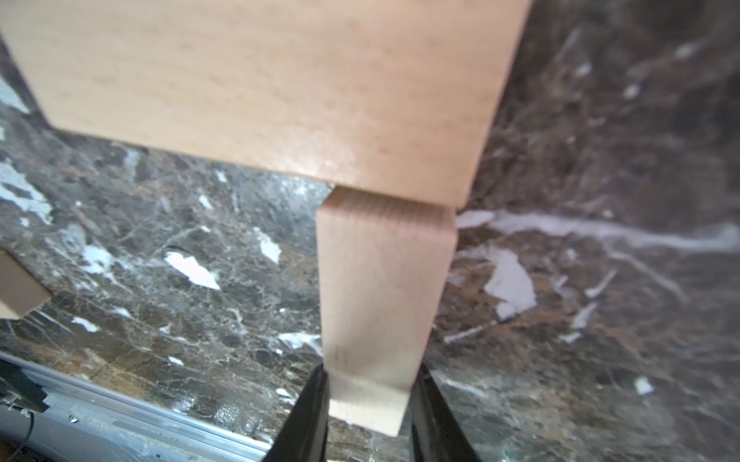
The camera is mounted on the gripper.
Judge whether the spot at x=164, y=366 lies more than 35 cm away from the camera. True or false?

false

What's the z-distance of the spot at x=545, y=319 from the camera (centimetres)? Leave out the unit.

7.4

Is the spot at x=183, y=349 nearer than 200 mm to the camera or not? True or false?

true

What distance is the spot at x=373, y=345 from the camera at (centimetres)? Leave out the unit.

7.2

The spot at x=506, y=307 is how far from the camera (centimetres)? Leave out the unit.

7.4

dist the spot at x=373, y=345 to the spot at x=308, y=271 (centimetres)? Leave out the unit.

3.0

